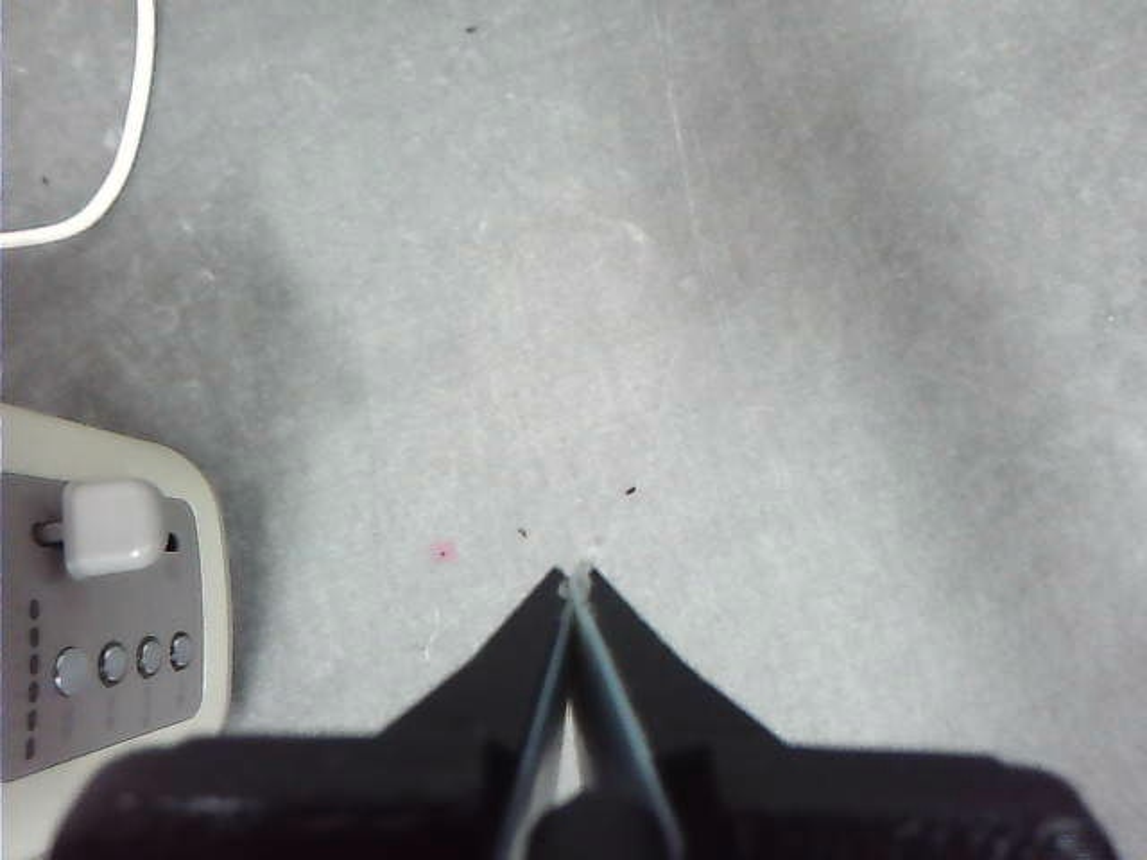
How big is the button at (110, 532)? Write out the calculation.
True size ≈ 2.7 cm
Edge pixels: (110, 481), (110, 574)
Apparent size = 574 − 481 = 93 px
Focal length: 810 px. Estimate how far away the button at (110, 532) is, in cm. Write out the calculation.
Depth = focal length × true size / apparent size = 810 × 2.7 / 93 = 23.5 cm
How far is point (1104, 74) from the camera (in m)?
0.392
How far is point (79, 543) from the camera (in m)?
0.235
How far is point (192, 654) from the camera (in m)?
0.304
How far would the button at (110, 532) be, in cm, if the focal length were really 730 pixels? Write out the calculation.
Depth = focal length × true size / apparent size = 730 × 2.7 / 93 = 21.2 cm
